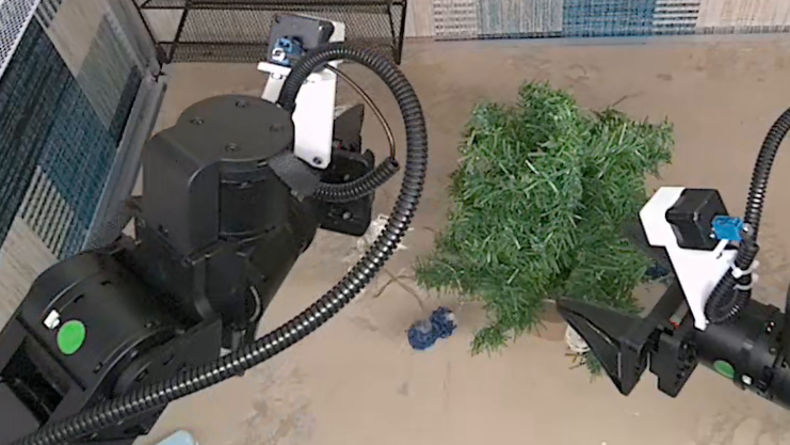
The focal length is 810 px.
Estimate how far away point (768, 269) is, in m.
1.00
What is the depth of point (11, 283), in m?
0.92
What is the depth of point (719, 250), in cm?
51.4
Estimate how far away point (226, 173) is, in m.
0.39
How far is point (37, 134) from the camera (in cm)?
98.0
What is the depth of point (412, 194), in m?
0.37
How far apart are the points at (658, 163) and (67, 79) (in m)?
0.78
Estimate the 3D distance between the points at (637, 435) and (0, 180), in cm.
75.8
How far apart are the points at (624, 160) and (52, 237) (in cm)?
74.5
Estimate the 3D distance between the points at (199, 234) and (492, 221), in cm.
32.2
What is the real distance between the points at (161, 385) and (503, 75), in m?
0.85
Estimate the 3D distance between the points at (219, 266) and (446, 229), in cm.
33.2
